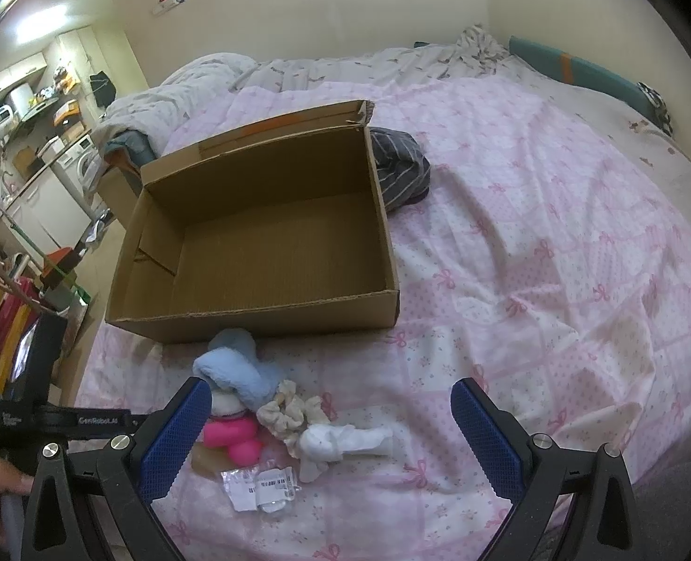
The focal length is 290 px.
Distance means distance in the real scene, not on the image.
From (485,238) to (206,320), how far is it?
30.4 centimetres

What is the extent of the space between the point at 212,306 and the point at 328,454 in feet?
0.72

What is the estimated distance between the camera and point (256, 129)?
1.378ft

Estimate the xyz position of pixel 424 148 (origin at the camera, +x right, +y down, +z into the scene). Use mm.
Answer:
(136, -227, 447)

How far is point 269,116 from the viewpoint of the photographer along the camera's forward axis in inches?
28.70

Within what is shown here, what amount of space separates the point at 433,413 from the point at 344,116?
1.396 feet

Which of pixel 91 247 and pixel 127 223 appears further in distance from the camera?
pixel 91 247

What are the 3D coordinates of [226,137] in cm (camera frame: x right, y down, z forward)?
(-20.2, -25.0, 42.4)

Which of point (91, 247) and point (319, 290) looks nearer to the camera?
point (319, 290)

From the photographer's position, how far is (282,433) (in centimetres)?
19.4

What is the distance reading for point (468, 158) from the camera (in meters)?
0.40

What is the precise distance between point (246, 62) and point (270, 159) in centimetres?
117.4

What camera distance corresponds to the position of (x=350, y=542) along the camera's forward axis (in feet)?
0.46

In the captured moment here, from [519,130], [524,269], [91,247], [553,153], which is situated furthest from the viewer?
[91,247]

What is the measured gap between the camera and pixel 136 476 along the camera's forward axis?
0.05 m

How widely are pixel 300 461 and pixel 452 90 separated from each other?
3.084 ft

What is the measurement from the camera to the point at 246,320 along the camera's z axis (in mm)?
219

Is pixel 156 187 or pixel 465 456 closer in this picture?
pixel 465 456

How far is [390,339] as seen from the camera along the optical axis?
256 mm

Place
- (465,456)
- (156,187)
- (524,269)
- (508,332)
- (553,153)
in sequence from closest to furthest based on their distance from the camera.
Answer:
(465,456) → (508,332) → (524,269) → (156,187) → (553,153)

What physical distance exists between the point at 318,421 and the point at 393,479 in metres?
0.07

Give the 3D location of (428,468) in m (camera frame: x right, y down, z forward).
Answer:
(0.064, 0.137, 0.174)

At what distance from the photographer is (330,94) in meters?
0.71
